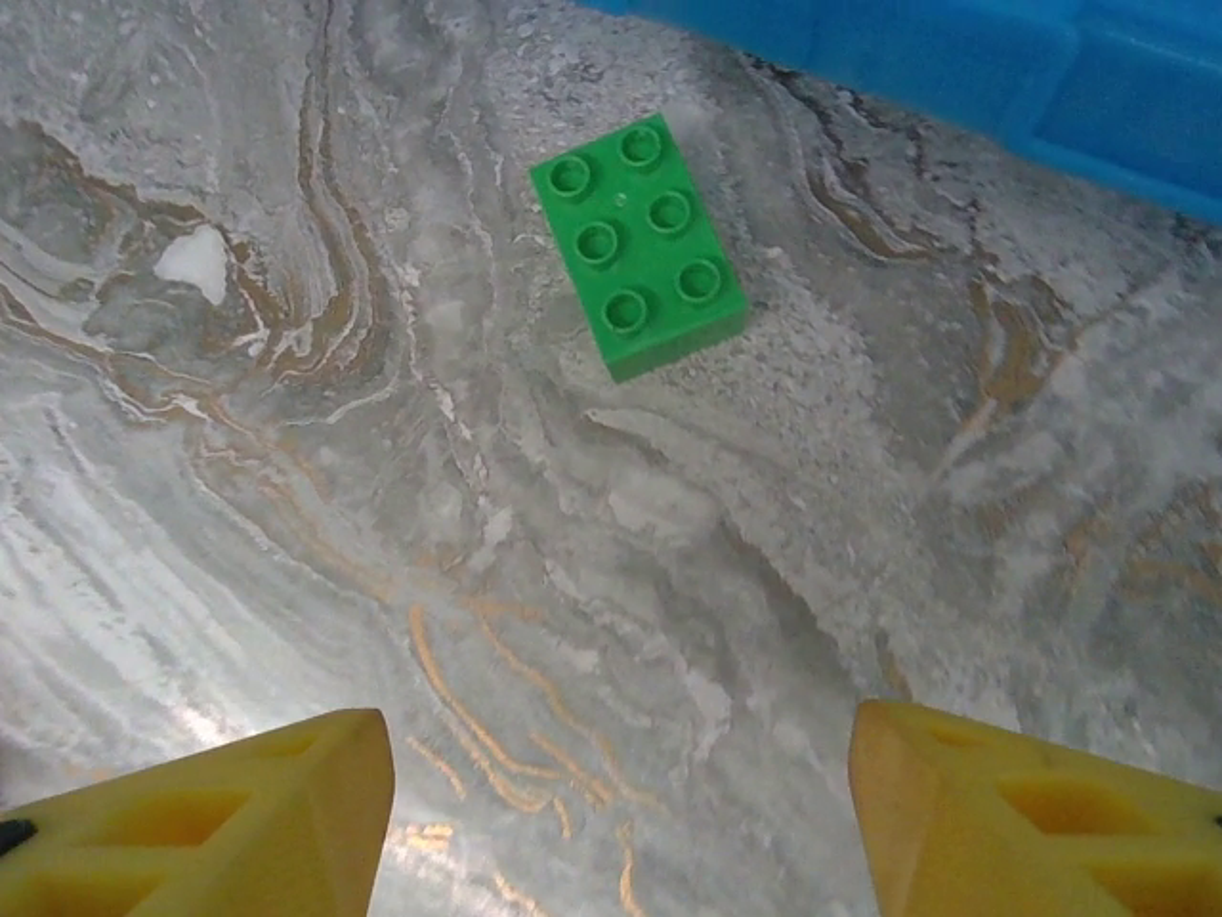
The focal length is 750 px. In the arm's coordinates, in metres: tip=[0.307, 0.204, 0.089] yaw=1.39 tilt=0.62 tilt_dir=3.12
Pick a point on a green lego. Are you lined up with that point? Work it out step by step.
Green lego: pixel (659, 295)
Spot straight below the gripper: (657, 675)
Gap right in the picture ≈ 0.004 m
Gap up in the picture ≈ 0.078 m
Picture right, in the arm's axes = (cos(yaw), sin(yaw)) = (cos(1.39), sin(1.39)) = (0.180, 0.984)
Picture up, in the arm's axes = (-sin(yaw), cos(yaw)) = (-0.984, 0.180)
Move = gap right · picture right + gap up · picture up = 0.004 · (0.180, 0.984) + 0.078 · (-0.984, 0.180) = (-0.076, 0.018) m
Goal = tip + move = (0.307, 0.204) + (-0.076, 0.018) = (0.231, 0.222) m
Distance to move = √((-0.076)² + 0.018²) = 0.078 m
Lined up (within 0.02 m)? 0.078 ≥ 0.02, so no
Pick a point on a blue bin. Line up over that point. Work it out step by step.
Blue bin: pixel (1100, 90)
Spot straight below the gripper: (657, 675)
Gap right in the picture ≈ 0.081 m
Gap up in the picture ≈ 0.100 m
Picture right, in the arm's axes = (cos(yaw), sin(yaw)) = (cos(1.39), sin(1.39)) = (0.180, 0.984)
Picture up, in the arm's axes = (-sin(yaw), cos(yaw)) = (-0.984, 0.180)
Move = gap right · picture right + gap up · picture up = 0.081 · (0.180, 0.984) + 0.100 · (-0.984, 0.180) = (-0.084, 0.098) m
Goal = tip + move = (0.307, 0.204) + (-0.084, 0.098) = (0.223, 0.302) m
Distance to move = √((-0.084)² + 0.098²) = 0.129 m
Already lined up (within 0.02 m)? 0.129 ≥ 0.02, so no
